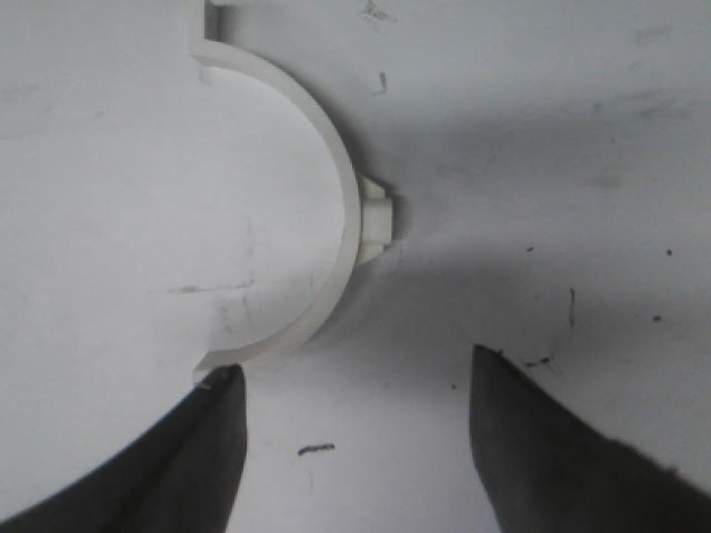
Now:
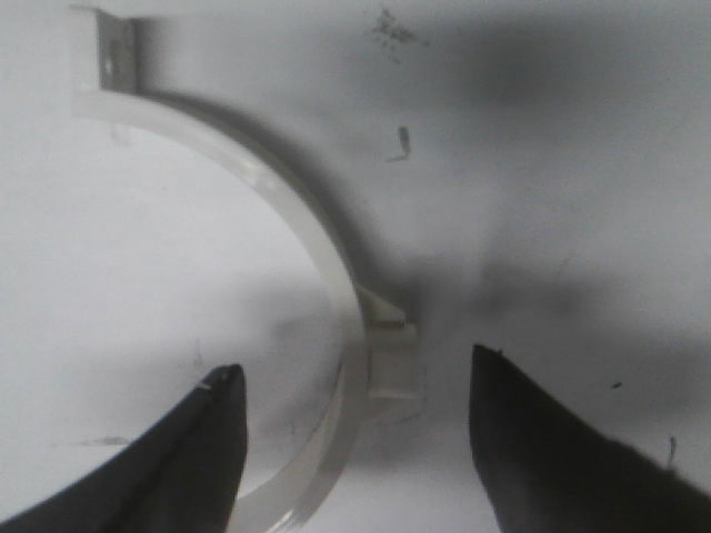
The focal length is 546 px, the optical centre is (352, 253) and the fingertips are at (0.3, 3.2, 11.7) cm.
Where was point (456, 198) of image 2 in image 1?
[416, 119]
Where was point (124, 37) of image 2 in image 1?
[213, 14]
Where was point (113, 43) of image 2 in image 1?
[209, 16]
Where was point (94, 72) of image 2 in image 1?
[202, 28]
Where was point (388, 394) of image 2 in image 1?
[374, 244]
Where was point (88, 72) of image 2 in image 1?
[198, 28]
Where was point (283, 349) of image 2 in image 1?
[308, 224]
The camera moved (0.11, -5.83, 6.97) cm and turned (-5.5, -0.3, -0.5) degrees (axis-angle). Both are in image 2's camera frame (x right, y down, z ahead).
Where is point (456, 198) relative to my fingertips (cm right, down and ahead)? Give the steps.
Match in image 1: (416, 119)
Lens distortion: small
With the camera's turn undone = (416, 119) rotated by (5.5, 0.3, 0.5) degrees = (422, 62)
Parallax in y = 62 - 198 = -136 px
Pixels from centre = 62 - 253 = -191 px
Depth = (focal length × move down - pixels from centre × move ahead) / parallax = (546 × (-5.83) - (-191) × 6.97) / (-136) = (-3183.18 - (-1331.27)) / (-136) = -1851.91 / (-136) = 13.6 cm
Right of the camera = (x - centre x) × depth / focal length = (456 - 352) × 13.6 / 546 = 2.6 cm
Down from the camera = (y - centre y) × depth / focal length = (198 - 253) × 13.6 / 546 = -1.4 cm
Offset = (right, down, depth) - fingertips = (2.6, -1.4, 13.6) - (0.3, 3.2, 11.7) = (2.3, -4.6, 1.9) cm
Between the fingers? no
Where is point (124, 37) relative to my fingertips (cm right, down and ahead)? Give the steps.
Match in image 1: (213, 14)
Lens distortion: small
With the camera's turn undone = (213, 14) rotated by (5.5, 0.3, 0.5) degrees = (212, -52)
Parallax in y = -52 - 37 = -89 px
Pixels from centre = -52 - 253 = -305 px
Depth = (focal length × move down - pixels from centre × move ahead) / parallax = (546 × (-5.83) - (-305) × 6.97) / (-89) = (-3183.18 - (-2125.85)) / (-89) = -1057.33 / (-89) = 11.9 cm
Right of the camera = (x - centre x) × depth / focal length = (124 - 352) × 11.9 / 546 = -5.0 cm
Down from the camera = (y - centre y) × depth / focal length = (37 - 253) × 11.9 / 546 = -4.7 cm
Offset = (right, down, depth) - fingertips = (-5.0, -4.7, 11.9) - (0.3, 3.2, 11.7) = (-5.3, -7.9, 0.2) cm
Between the fingers? no
